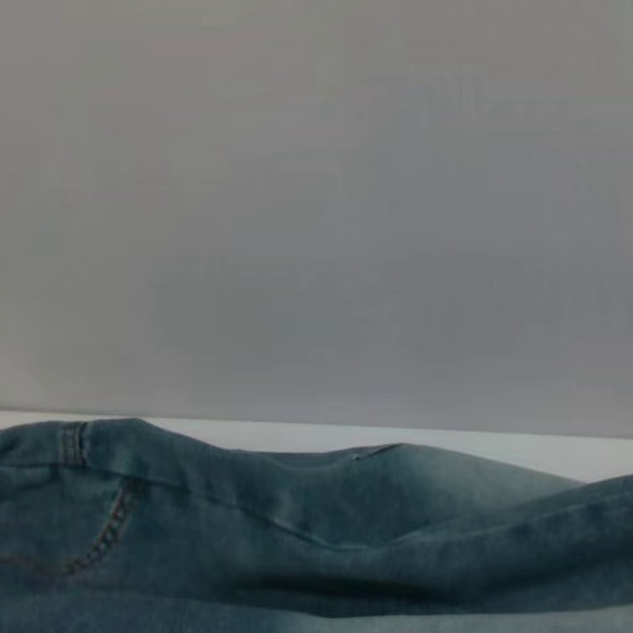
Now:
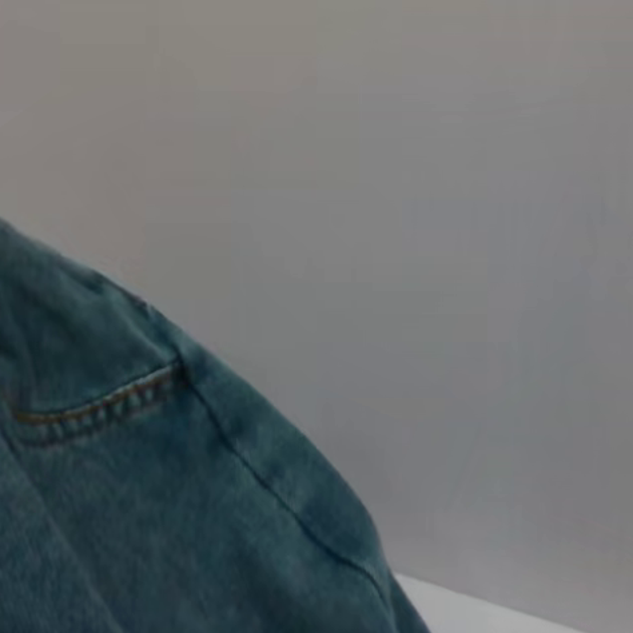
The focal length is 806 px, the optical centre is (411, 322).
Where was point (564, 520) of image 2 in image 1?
[434, 347]
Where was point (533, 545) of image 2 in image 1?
[418, 375]
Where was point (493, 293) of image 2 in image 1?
[306, 168]
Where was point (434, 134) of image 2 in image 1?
[203, 35]
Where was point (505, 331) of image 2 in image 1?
[329, 200]
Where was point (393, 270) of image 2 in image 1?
[219, 170]
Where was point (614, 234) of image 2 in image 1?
[382, 87]
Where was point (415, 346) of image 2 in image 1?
[264, 233]
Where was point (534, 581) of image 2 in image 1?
[430, 404]
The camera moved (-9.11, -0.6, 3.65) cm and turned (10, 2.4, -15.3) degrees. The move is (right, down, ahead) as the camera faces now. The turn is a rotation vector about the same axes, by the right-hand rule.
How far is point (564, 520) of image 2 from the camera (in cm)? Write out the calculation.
In image 1: (434, 347)
Lens distortion: small
With the camera's turn undone = (434, 347) rotated by (-10, -2.4, 15.3) degrees = (374, 489)
Shift in x = 374 - 564 = -190 px
Pixels from centre = 374 - 411 = -37 px
Depth = (focal length · move right - pixels from centre · move ahead) / shift = (806 · (-9.11) - (-37) · 3.65) / (-190) = (-7342.66 - (-135.05)) / (-190) = -7207.61 / (-190) = 37.9 cm
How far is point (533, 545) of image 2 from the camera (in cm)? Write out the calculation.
In image 1: (418, 375)
Lens distortion: small
With the camera's turn undone = (418, 375) rotated by (-10, -2.4, 15.3) degrees = (351, 513)
Shift in x = 351 - 533 = -182 px
Pixels from centre = 351 - 411 = -60 px
Depth = (focal length · move right - pixels from centre · move ahead) / shift = (806 · (-9.11) - (-60) · 3.65) / (-182) = (-7342.66 - (-219)) / (-182) = -7123.66 / (-182) = 39.1 cm
